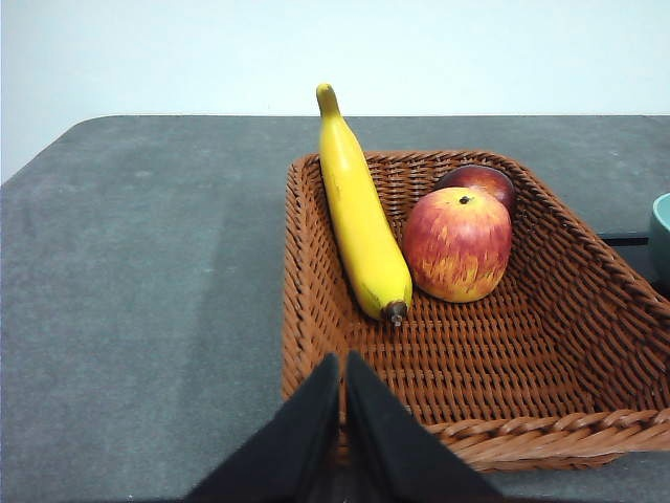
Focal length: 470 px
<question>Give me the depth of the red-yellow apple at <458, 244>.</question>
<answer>29.0 centimeters</answer>
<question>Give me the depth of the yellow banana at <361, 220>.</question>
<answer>32.8 centimeters</answer>
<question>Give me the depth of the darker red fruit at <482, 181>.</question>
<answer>35.3 centimeters</answer>
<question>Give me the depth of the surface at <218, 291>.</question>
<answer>34.6 centimeters</answer>
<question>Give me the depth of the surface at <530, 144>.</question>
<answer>64.6 centimeters</answer>
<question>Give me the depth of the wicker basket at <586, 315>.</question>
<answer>27.8 centimeters</answer>
